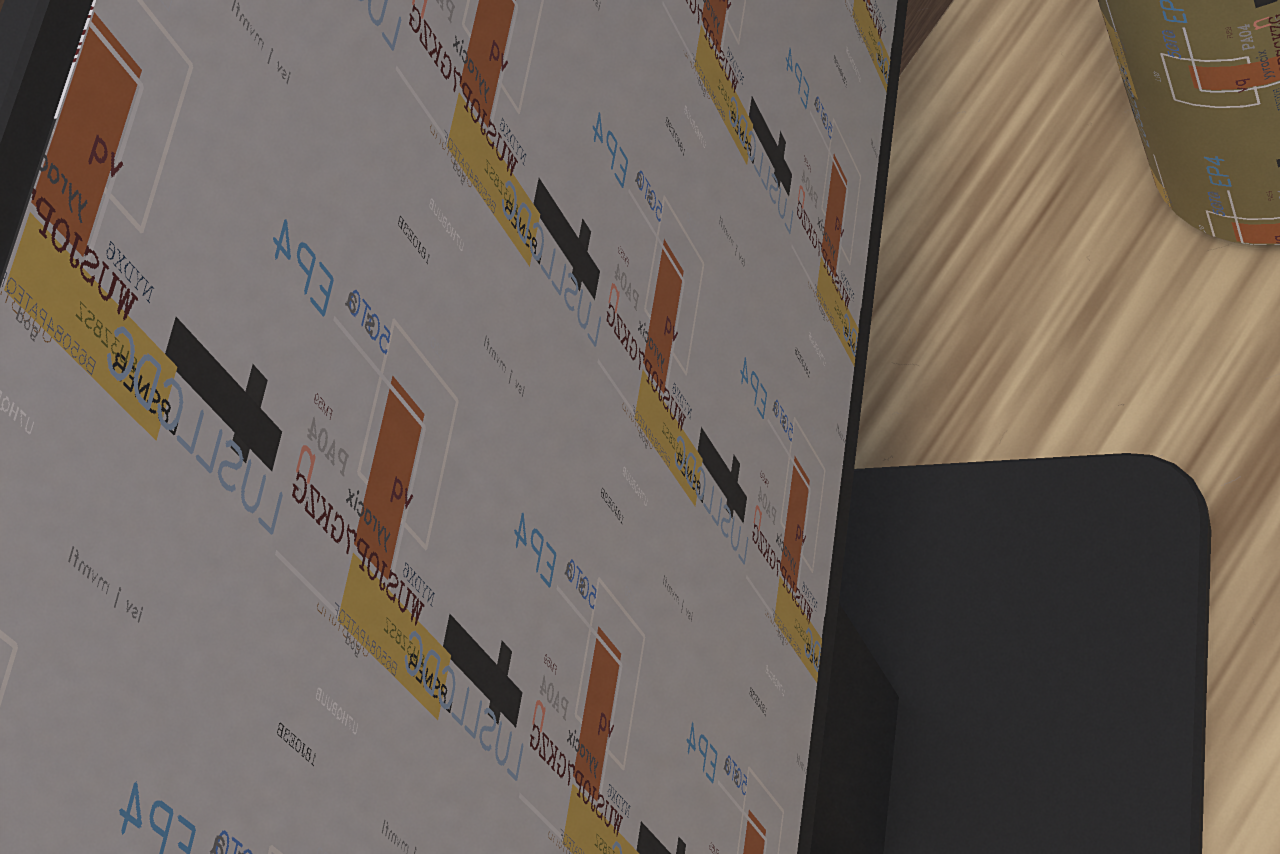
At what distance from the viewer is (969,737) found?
0.709 meters

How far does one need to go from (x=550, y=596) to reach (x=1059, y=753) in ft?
0.895

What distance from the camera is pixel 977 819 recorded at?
2.278ft

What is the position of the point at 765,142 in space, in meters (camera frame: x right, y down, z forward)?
(0.032, -0.072, 0.609)

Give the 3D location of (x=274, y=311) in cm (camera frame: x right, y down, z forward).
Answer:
(-5.8, -1.8, 37.9)

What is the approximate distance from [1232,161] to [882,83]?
113mm

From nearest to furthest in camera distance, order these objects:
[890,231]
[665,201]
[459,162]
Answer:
[459,162]
[665,201]
[890,231]

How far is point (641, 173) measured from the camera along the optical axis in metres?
0.529

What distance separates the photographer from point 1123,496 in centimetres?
73.2

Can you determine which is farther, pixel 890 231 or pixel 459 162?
pixel 890 231

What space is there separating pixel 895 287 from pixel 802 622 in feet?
0.760

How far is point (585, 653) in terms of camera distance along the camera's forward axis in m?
0.484

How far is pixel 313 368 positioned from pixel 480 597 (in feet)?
0.230

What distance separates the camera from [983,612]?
0.729 meters

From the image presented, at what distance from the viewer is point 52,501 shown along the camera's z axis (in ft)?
1.058

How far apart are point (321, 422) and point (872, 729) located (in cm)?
34.0

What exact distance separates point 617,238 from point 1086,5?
39.2 cm

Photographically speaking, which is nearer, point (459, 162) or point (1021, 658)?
point (459, 162)

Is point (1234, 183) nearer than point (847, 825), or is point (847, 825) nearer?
point (847, 825)

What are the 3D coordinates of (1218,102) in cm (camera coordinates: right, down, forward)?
(17.1, -9.6, 70.9)

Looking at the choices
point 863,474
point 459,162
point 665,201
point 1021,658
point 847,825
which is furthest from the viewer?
point 863,474

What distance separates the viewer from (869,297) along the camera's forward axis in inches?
27.10

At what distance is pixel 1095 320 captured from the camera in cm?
78.1
